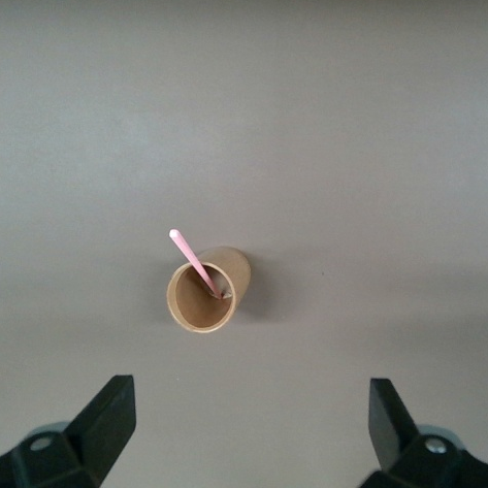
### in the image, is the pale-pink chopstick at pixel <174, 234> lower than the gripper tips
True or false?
False.

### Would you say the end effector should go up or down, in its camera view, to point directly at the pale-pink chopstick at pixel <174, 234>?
Going by the hand-eye camera, the hand must shift toward the pale-pink chopstick at pixel <174, 234> up.

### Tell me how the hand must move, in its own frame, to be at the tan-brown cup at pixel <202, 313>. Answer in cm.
Measured from the fingertips in the end effector's frame, the tan-brown cup at pixel <202, 313> lies 8.9 cm left, 7.4 cm down and 35.2 cm forward.

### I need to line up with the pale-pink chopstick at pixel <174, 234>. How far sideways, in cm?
The lateral offset of the pale-pink chopstick at pixel <174, 234> from the gripper fingertips is 8.8 cm left.

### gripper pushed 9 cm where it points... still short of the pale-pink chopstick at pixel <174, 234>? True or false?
True

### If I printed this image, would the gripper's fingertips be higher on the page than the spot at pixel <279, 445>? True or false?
True.

